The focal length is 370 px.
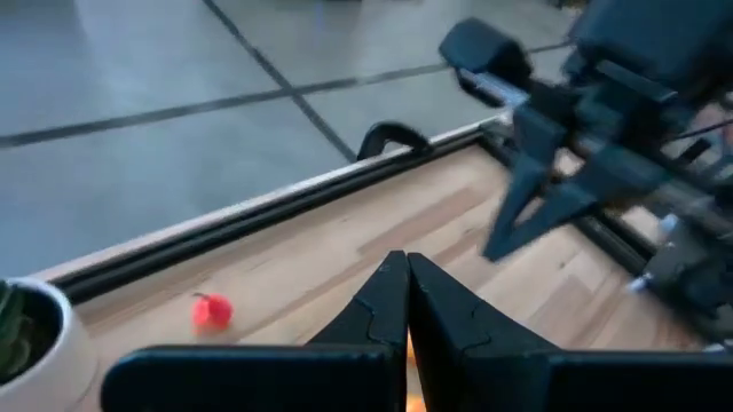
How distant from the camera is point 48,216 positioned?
122.7 centimetres

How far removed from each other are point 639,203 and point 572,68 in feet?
0.23

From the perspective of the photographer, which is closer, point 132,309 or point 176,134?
point 132,309

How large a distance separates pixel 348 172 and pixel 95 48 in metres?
2.12

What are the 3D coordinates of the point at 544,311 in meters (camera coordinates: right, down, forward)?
(0.204, 0.119, 0.428)

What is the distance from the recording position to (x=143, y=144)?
1545 mm

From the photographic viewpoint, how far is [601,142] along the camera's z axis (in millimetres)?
172

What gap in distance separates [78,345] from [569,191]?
312mm

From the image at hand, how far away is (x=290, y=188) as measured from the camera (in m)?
0.43

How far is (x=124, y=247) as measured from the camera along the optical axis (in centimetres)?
33.3

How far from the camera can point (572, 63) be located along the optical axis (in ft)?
0.57

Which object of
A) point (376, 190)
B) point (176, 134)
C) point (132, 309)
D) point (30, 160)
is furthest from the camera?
point (176, 134)

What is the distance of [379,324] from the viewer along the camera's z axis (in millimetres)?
65

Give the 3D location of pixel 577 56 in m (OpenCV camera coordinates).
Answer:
(0.097, -0.071, 0.170)

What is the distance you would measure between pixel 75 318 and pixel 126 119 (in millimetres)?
1697

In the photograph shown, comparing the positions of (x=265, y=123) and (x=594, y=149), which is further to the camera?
(x=265, y=123)

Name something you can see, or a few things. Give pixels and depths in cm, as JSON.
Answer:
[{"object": "small red fruit", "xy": [211, 309], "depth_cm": 30.1}, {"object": "white pot", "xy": [33, 350], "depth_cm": 22.1}]

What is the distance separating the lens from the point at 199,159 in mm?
1576
